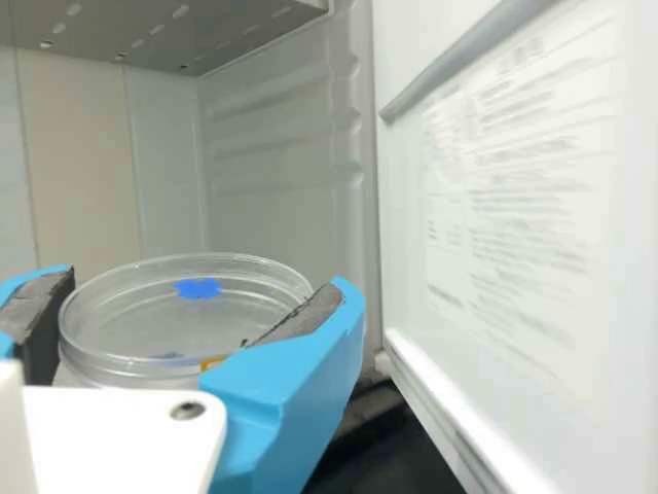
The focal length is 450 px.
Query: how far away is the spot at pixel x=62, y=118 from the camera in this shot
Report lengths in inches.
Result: About 18.2in
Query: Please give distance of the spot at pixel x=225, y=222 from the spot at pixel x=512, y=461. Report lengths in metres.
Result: About 0.430m
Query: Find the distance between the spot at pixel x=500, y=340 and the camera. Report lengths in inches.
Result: About 7.3in
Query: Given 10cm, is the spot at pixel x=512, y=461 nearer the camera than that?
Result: No
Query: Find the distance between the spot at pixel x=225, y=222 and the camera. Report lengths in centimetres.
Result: About 54.1cm
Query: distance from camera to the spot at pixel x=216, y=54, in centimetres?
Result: About 46.7cm
